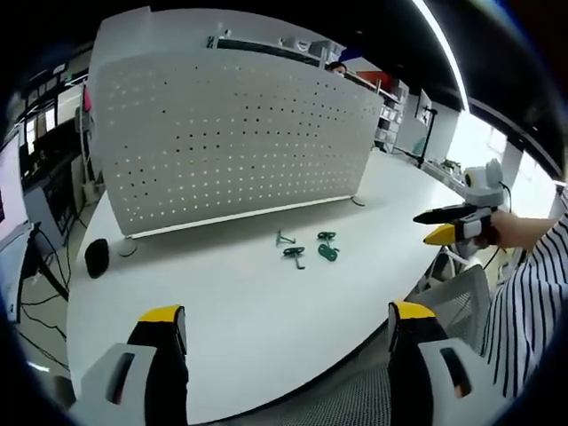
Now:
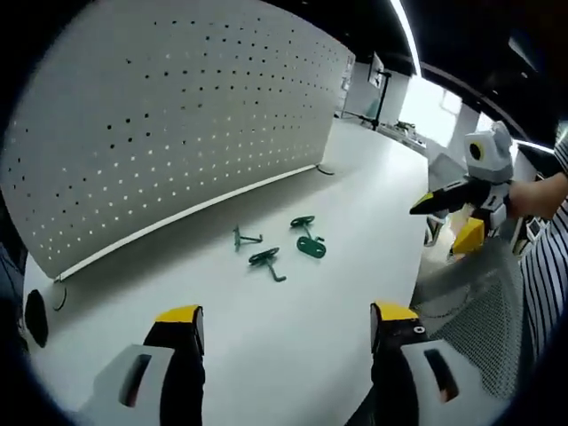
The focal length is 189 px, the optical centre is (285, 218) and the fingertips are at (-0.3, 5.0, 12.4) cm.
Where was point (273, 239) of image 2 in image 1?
[303, 243]
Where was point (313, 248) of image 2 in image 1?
[329, 253]
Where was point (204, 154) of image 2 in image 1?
[257, 167]
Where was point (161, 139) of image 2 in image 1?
[227, 152]
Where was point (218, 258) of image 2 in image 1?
[262, 247]
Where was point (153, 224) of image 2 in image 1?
[214, 217]
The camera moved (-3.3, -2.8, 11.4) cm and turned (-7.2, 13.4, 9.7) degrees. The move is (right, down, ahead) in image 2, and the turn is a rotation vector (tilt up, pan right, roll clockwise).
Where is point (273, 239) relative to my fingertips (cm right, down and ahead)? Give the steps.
Match in image 1: (303, 243)
Lens distortion: small
With the camera's turn undone = (303, 243) rotated by (7.2, -13.4, -9.7) degrees = (261, 220)
Disparity in y = 220 - 239 = -19 px
Pixels from centre = 220 - 218 = 2 px
Depth = (focal length × move down - pixels from centre × move ahead) / disparity = (189 × (-2.8) - 2 × 11.4) / (-19) = (-529.2 - 22.8) / (-19) = -552 / (-19) = 29.1 cm
Right of the camera = (x - centre x) × depth / focal length = (273 - 285) × 29.1 / 189 = -1.8 cm
Down from the camera = (y - centre y) × depth / focal length = (239 - 218) × 29.1 / 189 = 3.2 cm
From the fingertips = (right, down, depth) - fingertips = (-1.8, 3.2, 29.1) - (-0.3, 5.0, 12.4) = (-1.5, -1.8, 16.7) cm
Between the fingers? no
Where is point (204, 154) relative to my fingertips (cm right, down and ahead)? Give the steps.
Match in image 1: (257, 167)
Lens distortion: too large to triangulate
Depth by eye ≈ 26.1 cm
Right of the camera ≈ -12.6 cm
Down from the camera ≈ -9.9 cm
From the fingertips = (right, down, depth) - fingertips = (-12.6, -9.9, 26.1) - (-0.3, 5.0, 12.4) = (-12.3, -14.9, 13.7) cm
Between the fingers? no
